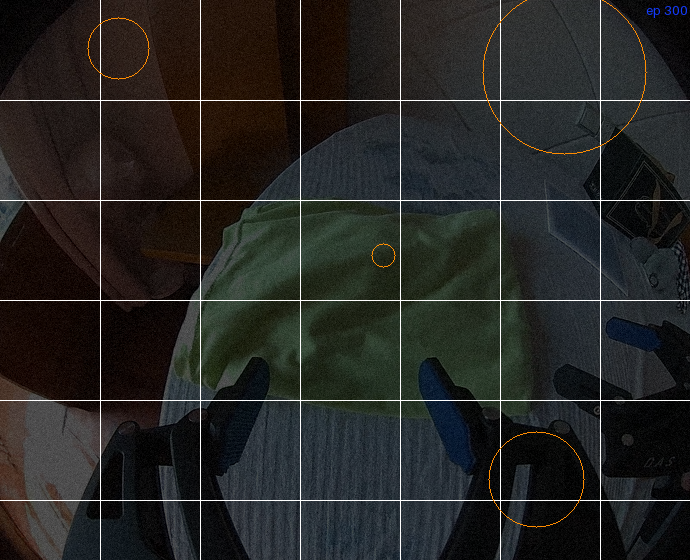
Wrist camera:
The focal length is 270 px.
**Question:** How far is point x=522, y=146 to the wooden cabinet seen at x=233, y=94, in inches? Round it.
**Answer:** 29

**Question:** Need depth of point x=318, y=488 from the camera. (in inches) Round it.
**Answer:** 6

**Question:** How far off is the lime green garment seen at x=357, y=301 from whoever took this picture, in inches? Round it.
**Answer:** 7

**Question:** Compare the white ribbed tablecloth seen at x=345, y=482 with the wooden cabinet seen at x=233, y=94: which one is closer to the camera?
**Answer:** white ribbed tablecloth

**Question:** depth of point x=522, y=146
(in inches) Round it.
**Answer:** 21

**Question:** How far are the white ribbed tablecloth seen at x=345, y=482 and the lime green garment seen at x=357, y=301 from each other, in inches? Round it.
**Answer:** 5

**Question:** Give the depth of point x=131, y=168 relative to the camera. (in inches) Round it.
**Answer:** 23

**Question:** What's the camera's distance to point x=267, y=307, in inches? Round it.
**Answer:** 7

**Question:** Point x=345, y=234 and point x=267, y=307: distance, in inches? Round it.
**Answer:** 3

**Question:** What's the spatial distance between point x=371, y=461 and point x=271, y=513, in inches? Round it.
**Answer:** 3

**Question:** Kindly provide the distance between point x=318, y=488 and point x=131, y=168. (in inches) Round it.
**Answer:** 38

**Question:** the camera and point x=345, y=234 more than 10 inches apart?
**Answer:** no

